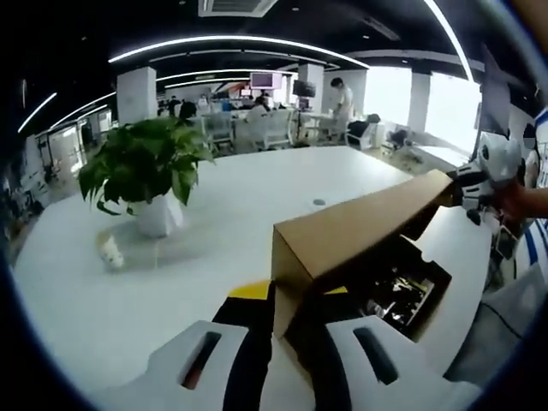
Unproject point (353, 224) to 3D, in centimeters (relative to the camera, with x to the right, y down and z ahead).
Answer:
(4.4, 1.6, 10.7)

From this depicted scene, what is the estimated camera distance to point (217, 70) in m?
4.982

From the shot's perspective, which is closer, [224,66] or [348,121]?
[348,121]

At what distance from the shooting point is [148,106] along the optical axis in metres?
3.354

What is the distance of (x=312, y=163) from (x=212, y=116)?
248.5 cm

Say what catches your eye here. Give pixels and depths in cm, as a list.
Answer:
- box (411, 291): 21.9 cm
- cardboard lid (360, 227): 10.5 cm

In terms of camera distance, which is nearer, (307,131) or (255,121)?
(255,121)

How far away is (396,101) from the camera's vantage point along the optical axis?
4032mm

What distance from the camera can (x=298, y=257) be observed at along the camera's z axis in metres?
0.083

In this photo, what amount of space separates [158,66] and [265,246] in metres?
6.192

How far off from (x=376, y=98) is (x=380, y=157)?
90.81 inches

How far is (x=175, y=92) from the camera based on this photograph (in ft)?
16.030

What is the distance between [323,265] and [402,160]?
15.894 feet

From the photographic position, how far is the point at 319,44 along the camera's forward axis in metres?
3.647

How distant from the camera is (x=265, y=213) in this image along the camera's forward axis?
51.8cm

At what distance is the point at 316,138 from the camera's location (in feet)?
14.394

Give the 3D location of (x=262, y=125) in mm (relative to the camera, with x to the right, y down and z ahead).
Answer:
(-289, -1085, 2532)

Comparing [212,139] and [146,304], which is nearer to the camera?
[146,304]
